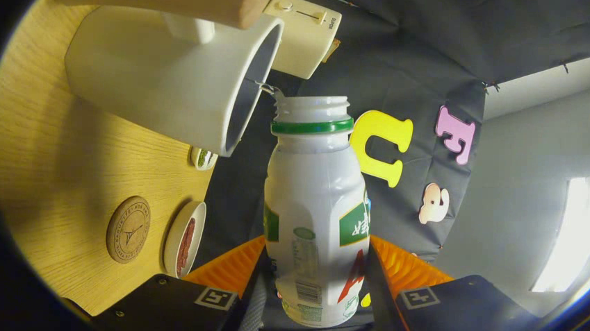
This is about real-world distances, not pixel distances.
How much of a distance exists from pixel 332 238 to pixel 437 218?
1.293 metres

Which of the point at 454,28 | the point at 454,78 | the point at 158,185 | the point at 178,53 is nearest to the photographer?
the point at 178,53

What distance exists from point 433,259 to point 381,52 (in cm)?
140.0

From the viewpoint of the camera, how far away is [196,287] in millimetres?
77

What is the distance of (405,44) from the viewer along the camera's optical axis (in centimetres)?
96.1

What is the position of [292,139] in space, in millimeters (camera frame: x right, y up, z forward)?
(-1, 13, 98)

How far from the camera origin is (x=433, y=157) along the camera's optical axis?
1.061 m

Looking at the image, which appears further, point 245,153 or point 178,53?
point 245,153

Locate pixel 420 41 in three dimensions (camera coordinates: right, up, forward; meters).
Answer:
(0.699, 0.804, 0.961)

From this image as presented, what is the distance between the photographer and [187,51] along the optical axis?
0.083m

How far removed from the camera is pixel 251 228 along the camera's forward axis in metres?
0.834

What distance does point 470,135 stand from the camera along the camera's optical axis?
113.1 centimetres

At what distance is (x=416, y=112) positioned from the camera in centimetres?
102.4

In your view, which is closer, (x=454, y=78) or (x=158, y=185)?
(x=158, y=185)

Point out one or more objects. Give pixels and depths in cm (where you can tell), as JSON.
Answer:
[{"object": "wooden table", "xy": [58, 165]}, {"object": "round cork coaster", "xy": [127, 230]}, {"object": "white plastic bottle", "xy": [316, 215], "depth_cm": 9.7}, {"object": "cream-coloured box", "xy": [305, 36], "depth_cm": 41.4}, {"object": "white cup", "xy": [170, 75], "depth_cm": 8.8}, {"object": "small round dish", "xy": [185, 238]}]

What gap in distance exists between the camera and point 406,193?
102.0 cm

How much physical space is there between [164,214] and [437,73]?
4.655 feet

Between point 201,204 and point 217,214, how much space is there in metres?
0.388
